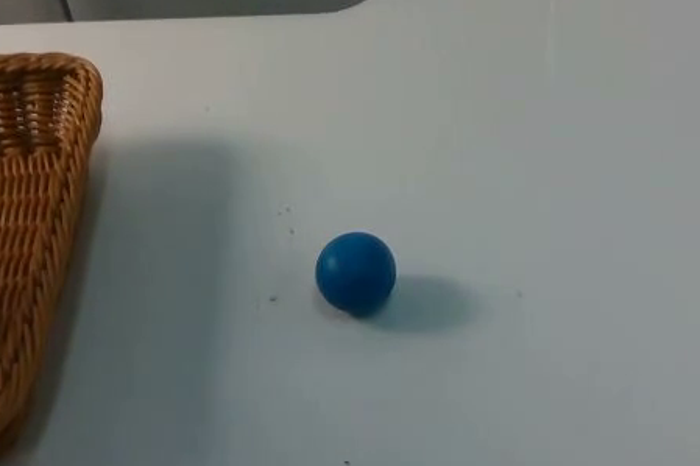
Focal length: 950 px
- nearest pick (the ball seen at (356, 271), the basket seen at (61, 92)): The ball
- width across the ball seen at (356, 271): 4 cm
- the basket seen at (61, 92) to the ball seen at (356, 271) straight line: 25 cm
